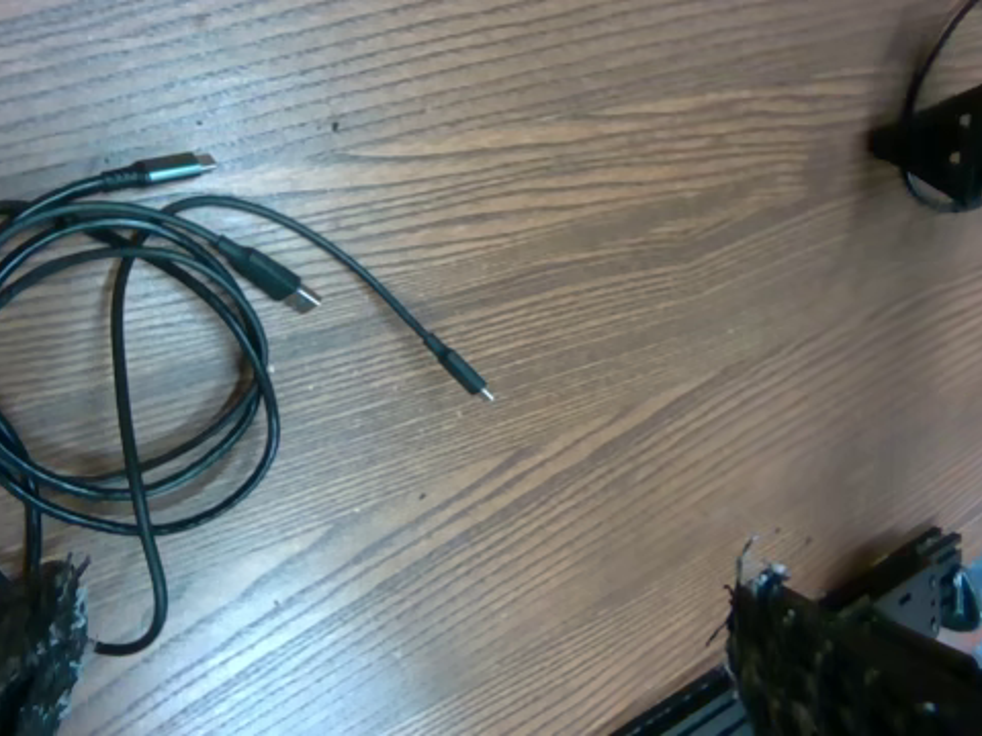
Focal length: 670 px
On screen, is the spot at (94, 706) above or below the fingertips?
below

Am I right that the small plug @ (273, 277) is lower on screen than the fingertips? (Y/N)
N

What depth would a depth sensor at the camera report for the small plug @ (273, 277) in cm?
27.5 cm

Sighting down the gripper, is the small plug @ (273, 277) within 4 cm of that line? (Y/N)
N

